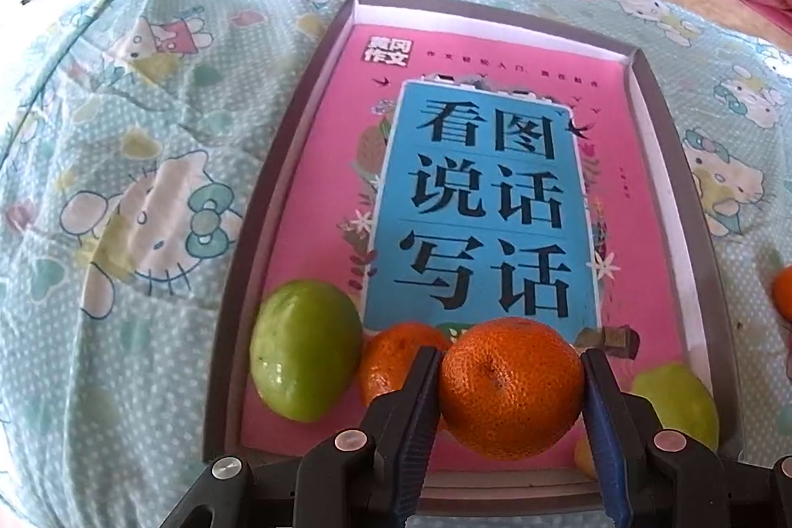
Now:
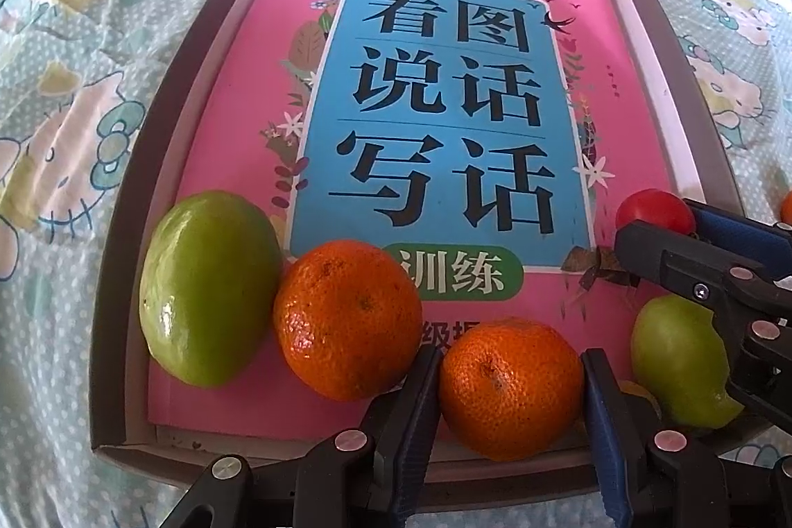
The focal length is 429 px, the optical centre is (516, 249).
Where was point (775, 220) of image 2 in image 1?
[765, 297]
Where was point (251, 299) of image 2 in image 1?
[344, 362]
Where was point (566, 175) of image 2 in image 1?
[581, 269]
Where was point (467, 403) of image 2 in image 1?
moved
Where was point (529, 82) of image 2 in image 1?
[553, 188]
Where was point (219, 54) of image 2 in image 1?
[297, 151]
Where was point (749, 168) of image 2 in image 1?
[744, 252]
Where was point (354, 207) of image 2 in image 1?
[414, 293]
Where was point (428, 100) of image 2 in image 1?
[471, 206]
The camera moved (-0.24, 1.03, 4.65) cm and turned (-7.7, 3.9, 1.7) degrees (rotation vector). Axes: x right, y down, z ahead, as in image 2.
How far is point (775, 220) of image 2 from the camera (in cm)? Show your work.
Same point in image 1: (765, 297)
Lens distortion: too large to triangulate
Depth ~ 23.0 cm
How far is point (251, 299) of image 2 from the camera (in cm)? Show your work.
Same point in image 1: (344, 362)
Lens distortion: too large to triangulate
Depth ~ 9.2 cm
